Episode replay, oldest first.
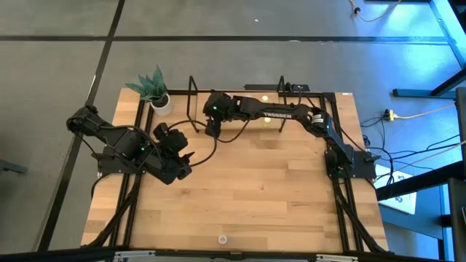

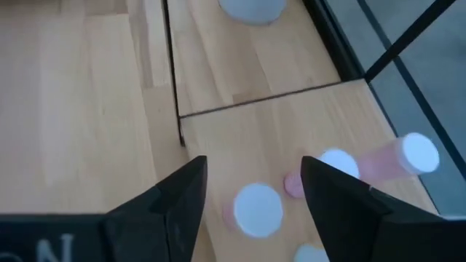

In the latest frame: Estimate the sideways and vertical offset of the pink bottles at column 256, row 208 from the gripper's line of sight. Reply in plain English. Just 0.2 cm to the right and 2.5 cm down.
